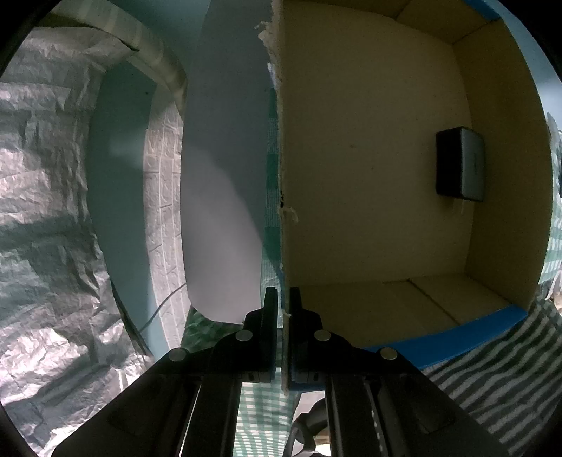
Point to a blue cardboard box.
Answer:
(284, 175)

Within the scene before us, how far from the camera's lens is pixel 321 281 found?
6.89 inches

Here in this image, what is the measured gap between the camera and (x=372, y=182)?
15.7 centimetres

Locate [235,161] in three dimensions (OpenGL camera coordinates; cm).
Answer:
(-3.5, 5.8, -15.9)

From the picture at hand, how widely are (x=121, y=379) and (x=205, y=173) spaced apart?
0.266 m

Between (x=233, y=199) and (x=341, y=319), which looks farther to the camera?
(x=233, y=199)

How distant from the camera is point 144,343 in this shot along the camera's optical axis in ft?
0.667

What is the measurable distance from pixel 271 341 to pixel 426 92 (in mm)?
240

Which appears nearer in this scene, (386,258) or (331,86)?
(331,86)

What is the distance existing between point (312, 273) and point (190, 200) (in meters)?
0.118

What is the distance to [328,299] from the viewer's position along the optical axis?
0.154 m

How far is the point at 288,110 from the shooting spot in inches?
5.74

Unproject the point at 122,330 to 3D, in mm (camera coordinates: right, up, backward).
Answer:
(-187, -112, -187)

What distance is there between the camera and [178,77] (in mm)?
242

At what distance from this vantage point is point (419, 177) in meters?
0.155

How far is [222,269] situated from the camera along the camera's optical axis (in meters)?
0.181

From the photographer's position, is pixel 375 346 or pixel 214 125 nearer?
pixel 375 346

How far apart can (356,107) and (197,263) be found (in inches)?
7.46
